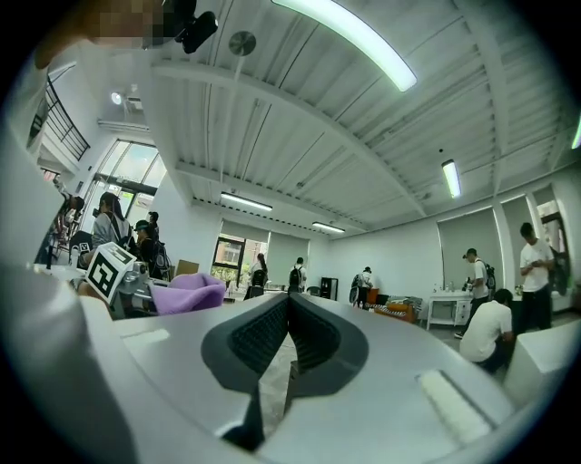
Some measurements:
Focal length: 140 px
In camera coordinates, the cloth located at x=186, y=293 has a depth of 0.18 meters.
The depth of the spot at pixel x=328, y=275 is 5.47 meters.
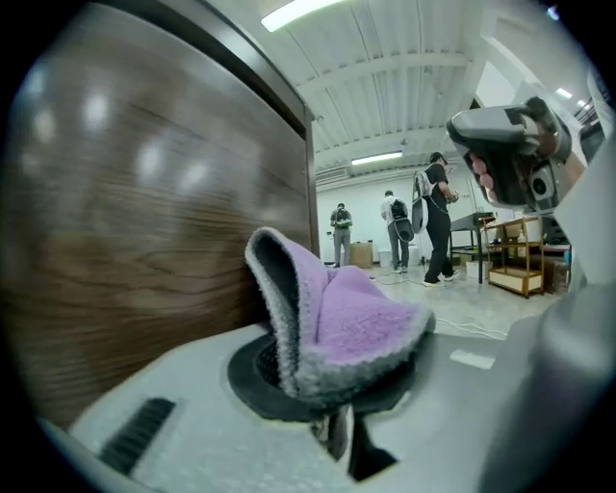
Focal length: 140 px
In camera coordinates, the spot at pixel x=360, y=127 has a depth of 2.45 meters.
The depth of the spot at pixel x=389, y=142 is 2.68 meters.
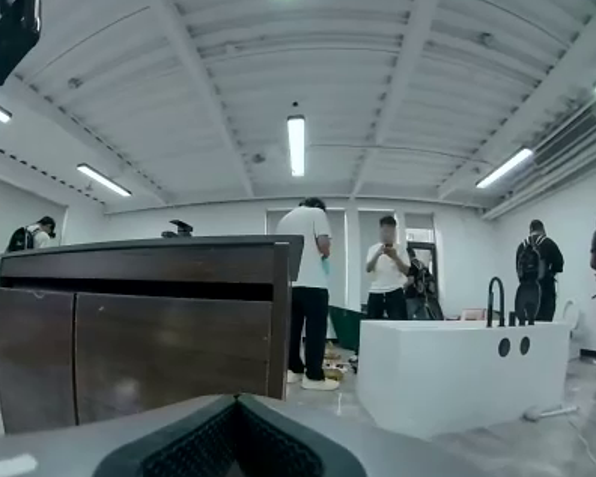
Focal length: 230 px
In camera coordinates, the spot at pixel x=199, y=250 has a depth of 0.30 meters.
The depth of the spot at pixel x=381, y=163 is 3.86 meters.
